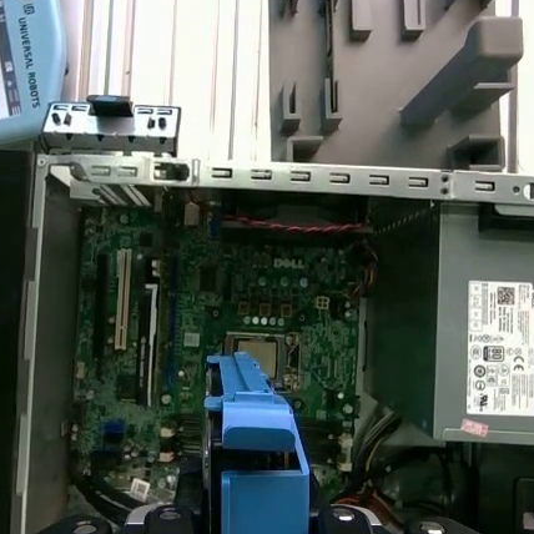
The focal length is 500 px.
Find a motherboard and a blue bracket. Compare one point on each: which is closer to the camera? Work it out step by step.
Motherboard: at (185, 283), depth ≈ 42.8 cm
Blue bracket: at (265, 502), depth ≈ 11.1 cm
Comparison: 11.1 < 42.8
Answer: blue bracket
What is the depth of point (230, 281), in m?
0.428
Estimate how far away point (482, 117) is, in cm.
44.2
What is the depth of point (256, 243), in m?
0.411
